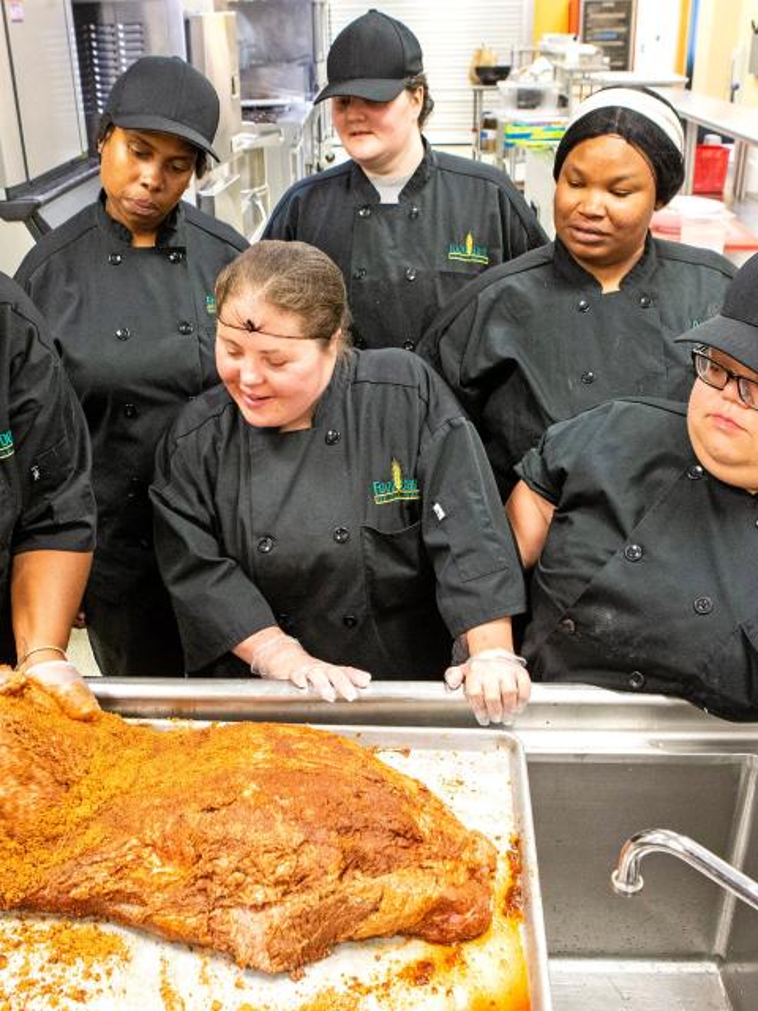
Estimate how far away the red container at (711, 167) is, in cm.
464.1
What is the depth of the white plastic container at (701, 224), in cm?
347.9
